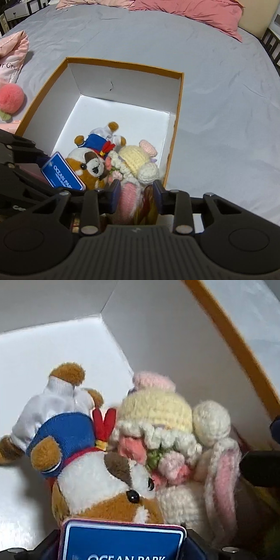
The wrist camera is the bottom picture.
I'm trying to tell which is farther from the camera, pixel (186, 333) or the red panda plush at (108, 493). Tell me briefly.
Farther: pixel (186, 333)
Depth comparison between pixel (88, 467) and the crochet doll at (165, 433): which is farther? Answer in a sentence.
The crochet doll at (165, 433) sits farther back.
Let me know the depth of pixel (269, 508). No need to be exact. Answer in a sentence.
It's roughly 17 cm from the lens.
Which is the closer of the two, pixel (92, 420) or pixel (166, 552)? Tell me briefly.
Going with pixel (166, 552).
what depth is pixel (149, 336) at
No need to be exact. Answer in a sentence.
The depth is 27 cm.
